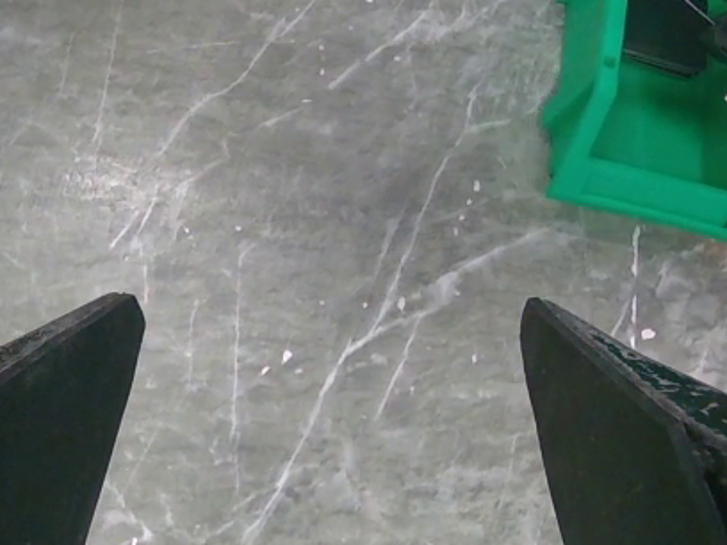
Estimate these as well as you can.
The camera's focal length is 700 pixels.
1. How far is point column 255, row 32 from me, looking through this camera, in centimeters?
About 39.4 centimeters from the camera.
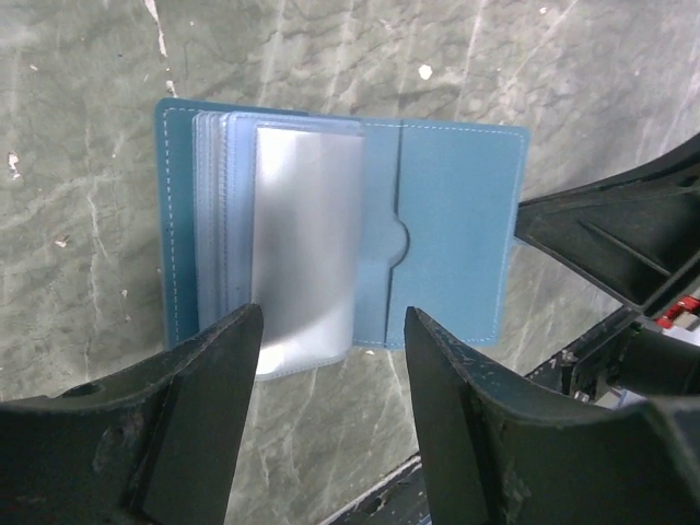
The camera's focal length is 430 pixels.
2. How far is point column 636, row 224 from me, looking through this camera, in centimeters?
About 20.5 centimeters from the camera.
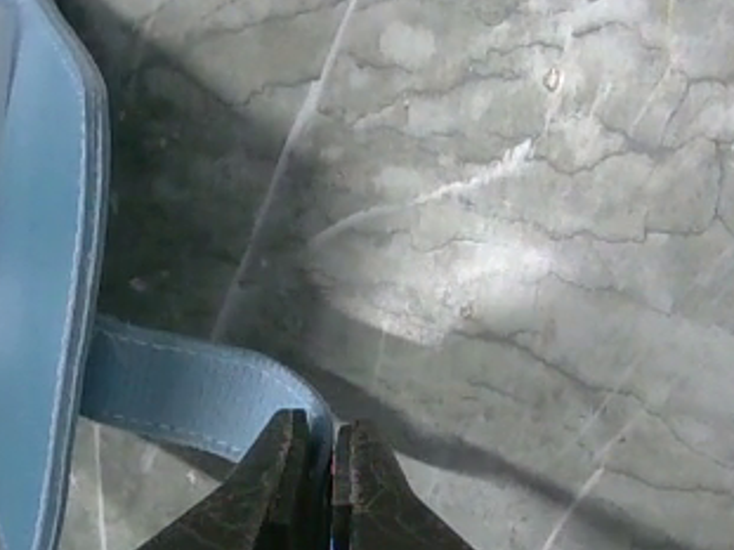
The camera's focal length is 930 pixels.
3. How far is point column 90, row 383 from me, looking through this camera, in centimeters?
About 17.5 centimeters from the camera.
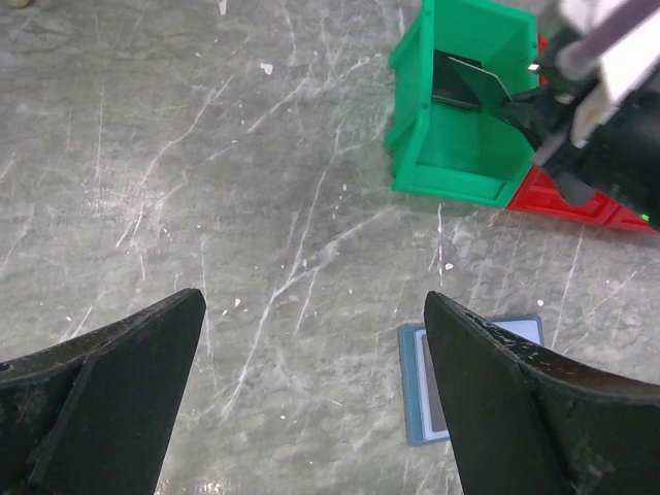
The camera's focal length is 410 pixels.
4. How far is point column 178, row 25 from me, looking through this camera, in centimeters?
About 36.8 centimeters from the camera.
